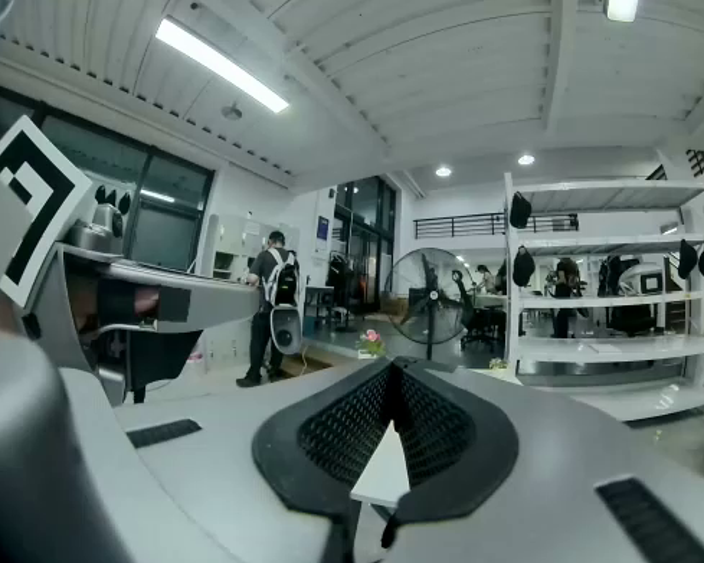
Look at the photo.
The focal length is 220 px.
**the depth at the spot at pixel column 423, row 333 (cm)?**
Depth: 173.5 centimeters.

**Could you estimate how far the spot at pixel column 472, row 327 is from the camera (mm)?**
That's 2783 millimeters.

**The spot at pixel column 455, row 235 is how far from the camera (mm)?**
It's about 6961 millimeters away.

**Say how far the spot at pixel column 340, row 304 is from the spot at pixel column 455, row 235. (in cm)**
I get 495.3 centimeters.

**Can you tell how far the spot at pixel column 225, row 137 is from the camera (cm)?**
Roughly 244.9 centimeters from the viewpoint.

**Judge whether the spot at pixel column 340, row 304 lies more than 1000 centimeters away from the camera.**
no

